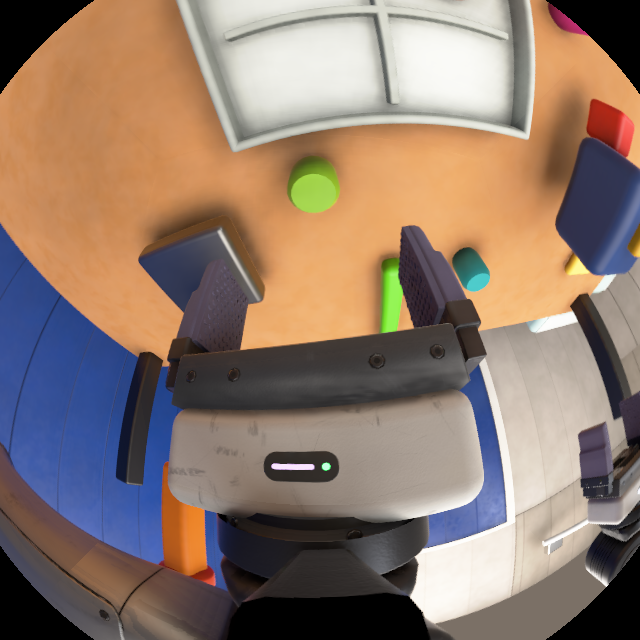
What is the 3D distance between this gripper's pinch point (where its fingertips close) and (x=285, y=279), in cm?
19.7

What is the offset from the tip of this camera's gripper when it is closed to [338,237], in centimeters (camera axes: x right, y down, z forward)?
(2.5, -6.6, 13.5)

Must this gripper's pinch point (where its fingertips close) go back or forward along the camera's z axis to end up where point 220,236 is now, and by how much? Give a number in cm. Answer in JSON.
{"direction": "forward", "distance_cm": 7.4}

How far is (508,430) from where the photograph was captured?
106.1 centimetres

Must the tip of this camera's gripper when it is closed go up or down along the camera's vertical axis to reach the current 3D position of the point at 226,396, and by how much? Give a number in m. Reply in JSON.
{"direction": "down", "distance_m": 0.053}

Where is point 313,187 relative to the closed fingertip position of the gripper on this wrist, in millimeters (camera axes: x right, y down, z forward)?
(-2, -74, 37)

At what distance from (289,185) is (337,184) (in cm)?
3.8

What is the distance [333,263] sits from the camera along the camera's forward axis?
297 mm

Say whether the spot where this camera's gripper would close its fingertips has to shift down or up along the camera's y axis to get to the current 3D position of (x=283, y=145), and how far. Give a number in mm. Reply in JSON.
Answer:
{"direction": "up", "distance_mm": 128}

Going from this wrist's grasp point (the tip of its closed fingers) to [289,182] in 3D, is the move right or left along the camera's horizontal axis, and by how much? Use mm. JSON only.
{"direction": "left", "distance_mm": 21}

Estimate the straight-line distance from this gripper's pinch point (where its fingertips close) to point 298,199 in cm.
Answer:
8.3

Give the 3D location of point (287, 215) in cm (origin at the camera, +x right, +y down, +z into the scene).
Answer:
(-3.5, -11.3, 23.6)

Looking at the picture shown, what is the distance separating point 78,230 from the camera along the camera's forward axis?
0.638 feet

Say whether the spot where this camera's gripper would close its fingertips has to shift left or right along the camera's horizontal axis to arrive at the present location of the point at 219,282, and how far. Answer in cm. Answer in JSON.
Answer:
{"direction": "left", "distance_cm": 4.8}

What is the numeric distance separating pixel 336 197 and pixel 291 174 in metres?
0.042

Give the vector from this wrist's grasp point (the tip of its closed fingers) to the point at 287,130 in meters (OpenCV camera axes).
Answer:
(-0.020, -0.105, 0.002)

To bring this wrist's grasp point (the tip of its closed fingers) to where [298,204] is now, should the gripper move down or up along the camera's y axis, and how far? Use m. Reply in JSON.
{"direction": "up", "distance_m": 0.065}

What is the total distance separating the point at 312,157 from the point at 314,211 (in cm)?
5.2

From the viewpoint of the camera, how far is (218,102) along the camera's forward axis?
4.07 inches

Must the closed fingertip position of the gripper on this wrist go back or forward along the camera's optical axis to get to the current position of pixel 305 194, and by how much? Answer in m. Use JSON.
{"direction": "forward", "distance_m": 0.042}
